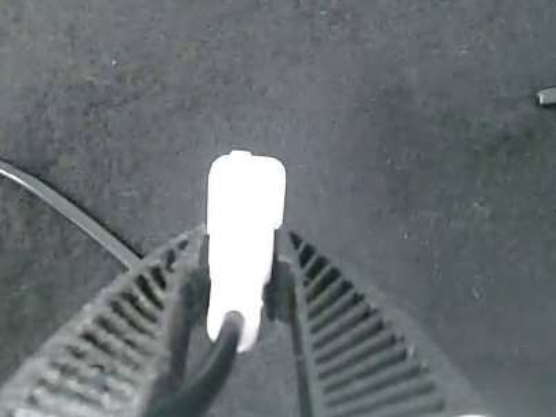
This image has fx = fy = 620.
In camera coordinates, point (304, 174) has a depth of 0.192 metres.
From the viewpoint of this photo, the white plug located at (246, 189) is 0.125 metres away.
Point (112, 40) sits 0.202 metres from the camera.
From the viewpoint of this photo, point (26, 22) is 0.205 metres away.
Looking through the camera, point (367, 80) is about 0.193 metres away.
